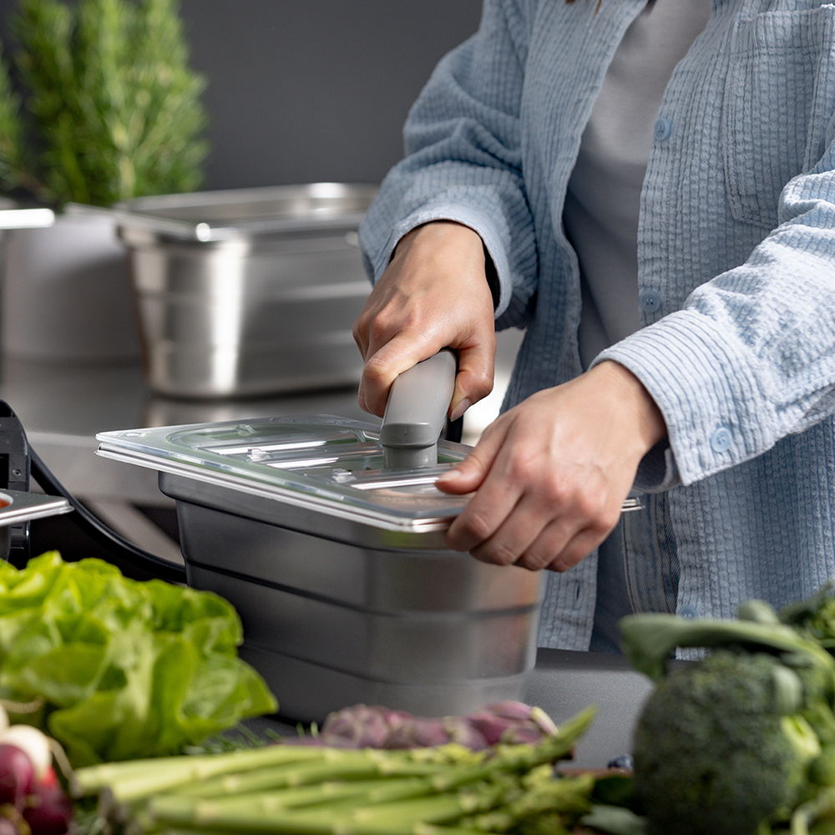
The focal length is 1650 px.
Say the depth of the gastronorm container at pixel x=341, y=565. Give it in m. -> 0.877 metres
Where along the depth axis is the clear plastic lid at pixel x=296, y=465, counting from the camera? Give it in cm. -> 93.7 centimetres
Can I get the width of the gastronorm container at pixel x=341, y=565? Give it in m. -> 0.158 metres
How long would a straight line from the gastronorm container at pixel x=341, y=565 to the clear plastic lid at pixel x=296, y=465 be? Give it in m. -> 0.084 metres
